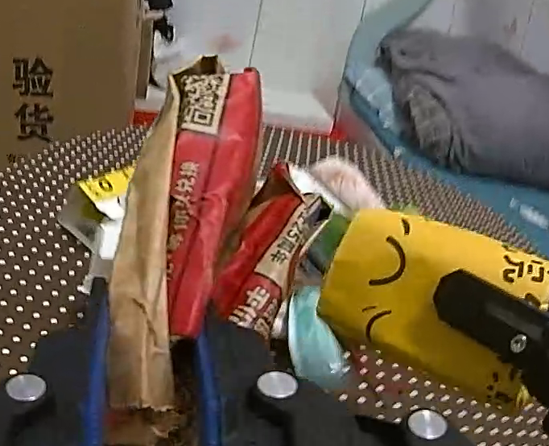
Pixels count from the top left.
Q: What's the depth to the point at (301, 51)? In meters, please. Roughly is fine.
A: 1.81 m
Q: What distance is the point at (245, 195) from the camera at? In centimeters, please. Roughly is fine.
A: 12 cm
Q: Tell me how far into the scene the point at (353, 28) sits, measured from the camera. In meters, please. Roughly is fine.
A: 1.79 m
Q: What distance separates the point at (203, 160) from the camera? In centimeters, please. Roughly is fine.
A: 12 cm
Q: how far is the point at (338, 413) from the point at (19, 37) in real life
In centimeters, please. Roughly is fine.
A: 117 cm
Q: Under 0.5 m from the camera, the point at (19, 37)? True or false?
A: false
